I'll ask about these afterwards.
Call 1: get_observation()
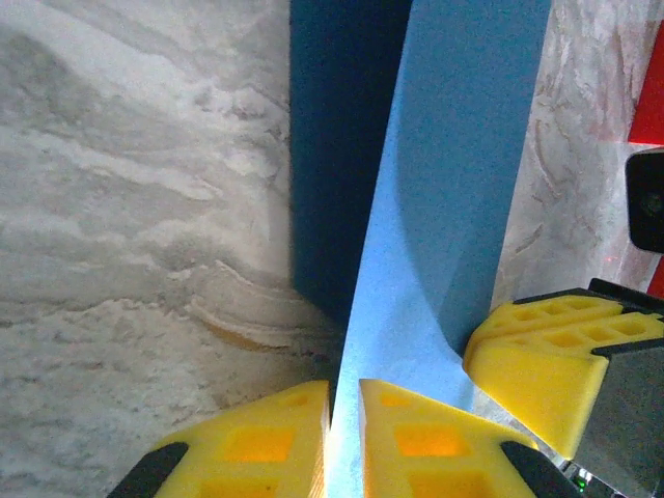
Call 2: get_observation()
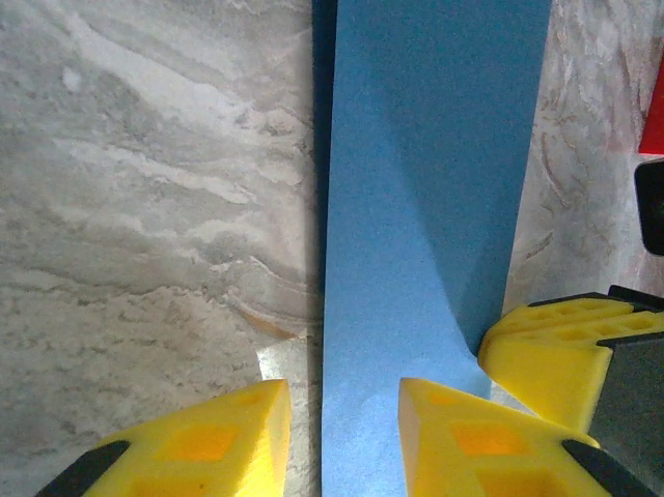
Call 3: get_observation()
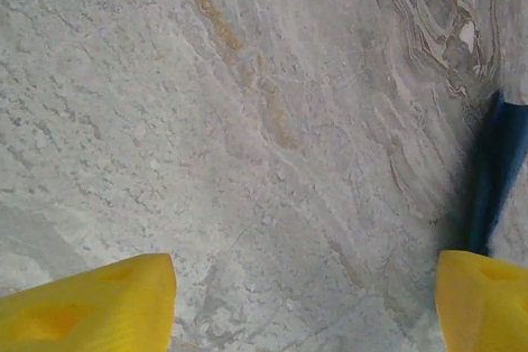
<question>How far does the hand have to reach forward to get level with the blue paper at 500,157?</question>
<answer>19.8cm</answer>
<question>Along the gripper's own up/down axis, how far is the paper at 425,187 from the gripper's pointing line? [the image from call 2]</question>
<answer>up 3.8cm</answer>
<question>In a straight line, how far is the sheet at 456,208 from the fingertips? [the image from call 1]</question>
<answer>6.5cm</answer>
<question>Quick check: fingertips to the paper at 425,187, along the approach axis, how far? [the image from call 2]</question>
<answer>4.3cm</answer>
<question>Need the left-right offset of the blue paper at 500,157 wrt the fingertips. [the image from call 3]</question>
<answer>right 13.9cm</answer>
